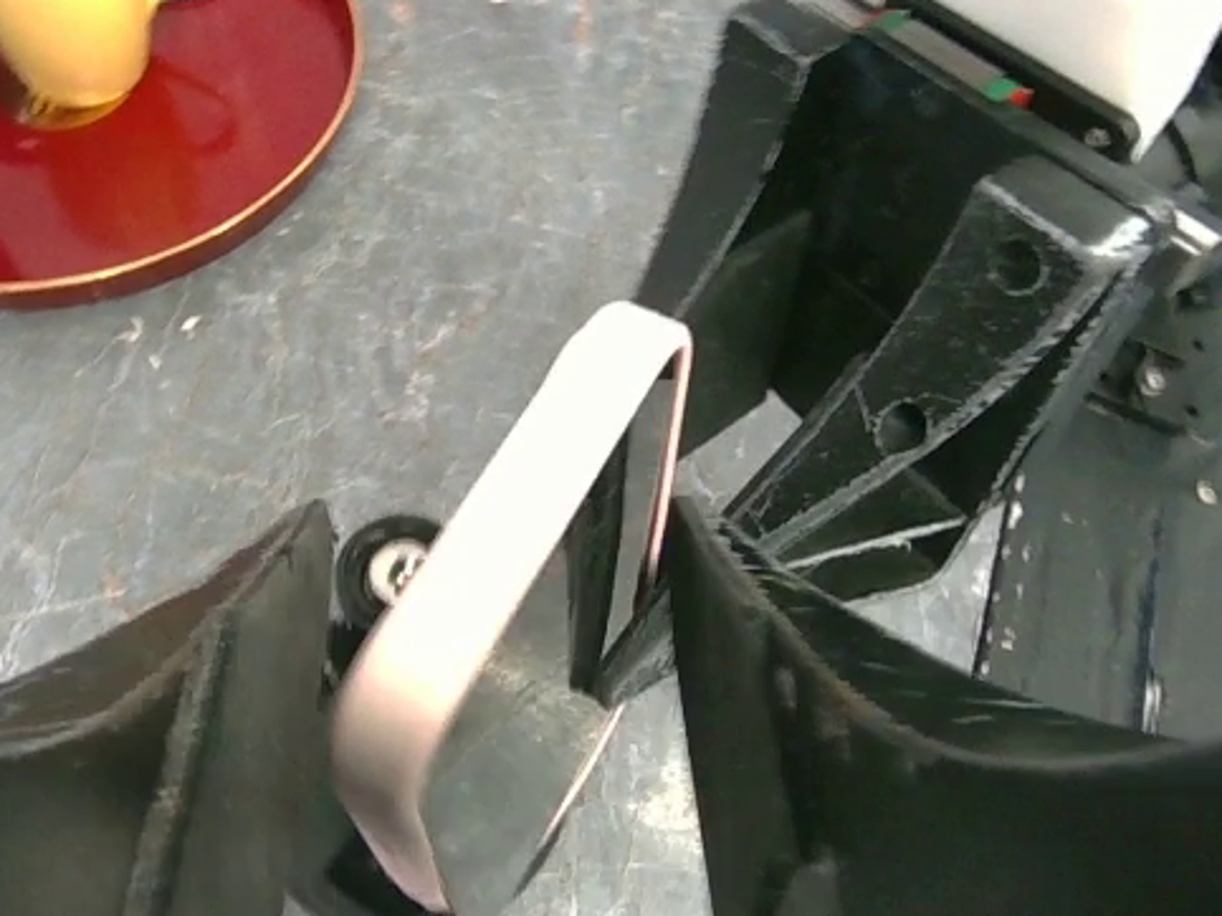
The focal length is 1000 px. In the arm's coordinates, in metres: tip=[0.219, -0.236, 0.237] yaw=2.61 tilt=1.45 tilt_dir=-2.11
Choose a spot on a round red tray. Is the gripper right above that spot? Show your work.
Round red tray: pixel (36, 218)
Where the gripper would land: (499, 524)
Error right in the picture ≈ -0.206 m
Error up in the picture ≈ 0.248 m
Picture right, in the arm's axes = (cos(yaw), sin(yaw)) = (cos(2.61), sin(2.61)) = (-0.862, 0.507)
Picture up, in the arm's axes = (-sin(yaw), cos(yaw)) = (-0.507, -0.862)
Move = error right * picture right + error up * picture up = -0.206 * (-0.862, 0.507) + 0.248 * (-0.507, -0.862) = (0.052, -0.318) m
Goal = tip + move = (0.219, -0.236) + (0.052, -0.318) = (0.271, -0.554) m
Length of the move = sqrt(0.052^2 + (-0.318)^2) = 0.322 m
Lined up (within 0.02 m)? 0.322 >= 0.02, so no
